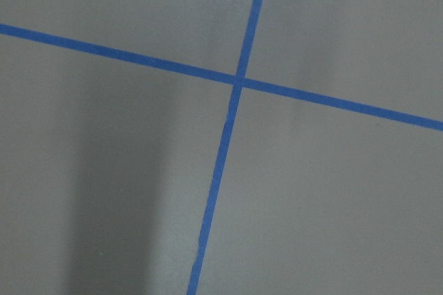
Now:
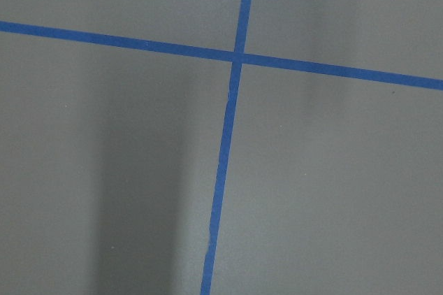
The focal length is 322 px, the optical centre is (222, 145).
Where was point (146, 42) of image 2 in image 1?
[153, 59]
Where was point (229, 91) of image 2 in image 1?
[228, 111]
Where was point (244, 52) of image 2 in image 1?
[245, 77]
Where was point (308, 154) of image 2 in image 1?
[296, 175]
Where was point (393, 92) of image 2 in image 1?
[376, 125]
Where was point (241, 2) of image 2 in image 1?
[245, 30]
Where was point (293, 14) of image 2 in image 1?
[292, 46]
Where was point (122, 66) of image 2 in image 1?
[128, 80]
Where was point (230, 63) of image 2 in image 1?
[231, 86]
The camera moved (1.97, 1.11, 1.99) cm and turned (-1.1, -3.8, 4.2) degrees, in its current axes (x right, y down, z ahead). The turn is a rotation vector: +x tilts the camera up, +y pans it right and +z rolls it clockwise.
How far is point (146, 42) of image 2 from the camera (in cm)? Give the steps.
Same point in image 1: (153, 59)
Lens distortion: small
Corrected for the turn = (153, 59) rotated by (1.1, 3.8, -4.2) degrees = (168, 58)
Parallax in x = 168 − 146 = 22 px
Pixels from centre = 168 − 222 = -54 px
Depth = (focal length × move right − pixels from centre × move ahead) ÷ parallax = (322 × 1.97 − (-54) × 1.99) ÷ 22 = (634.34 − (-107.46)) ÷ 22 = 741.8 ÷ 22 = 33.7 cm
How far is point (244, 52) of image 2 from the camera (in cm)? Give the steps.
Same point in image 1: (245, 77)
Lens distortion: small
Corrected for the turn = (245, 77) rotated by (1.1, 3.8, -4.2) degrees = (261, 68)
Parallax in x = 261 − 244 = 17 px
Pixels from centre = 261 − 222 = 39 px
Depth = (focal length × move right − pixels from centre × move ahead) ÷ parallax = (322 × 1.97 − 39 × 1.99) ÷ 17 = (634.34 − 77.61) ÷ 17 = 556.73 ÷ 17 = 32.7 cm
